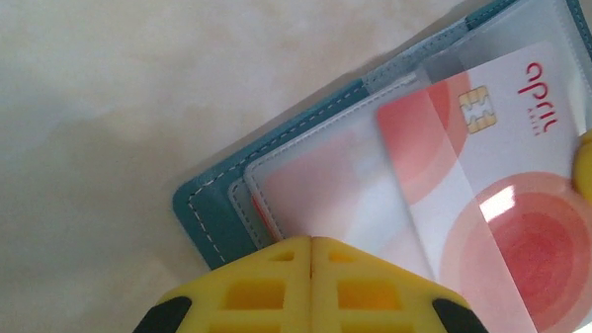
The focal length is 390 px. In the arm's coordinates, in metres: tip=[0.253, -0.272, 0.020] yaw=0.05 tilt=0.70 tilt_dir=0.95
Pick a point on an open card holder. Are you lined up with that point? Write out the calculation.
Open card holder: pixel (211, 207)
Spot straight below the gripper: (297, 250)
Gap right in the picture ≈ -0.023 m
Gap up in the picture ≈ 0.012 m
Picture right, in the arm's axes = (cos(yaw), sin(yaw)) = (cos(0.05), sin(0.05)) = (0.999, 0.050)
Picture up, in the arm's axes = (-sin(yaw), cos(yaw)) = (-0.050, 0.999)
Move = gap right × picture right + gap up × picture up = -0.023 × (0.999, 0.050) + 0.012 × (-0.050, 0.999) = (-0.024, 0.011) m
Goal = tip + move = (0.253, -0.272) + (-0.024, 0.011) = (0.229, -0.261) m
Distance to move = √((-0.024)² + 0.011²) = 0.026 m
Lined up (within 0.02 m)? 0.026 ≥ 0.02, so no
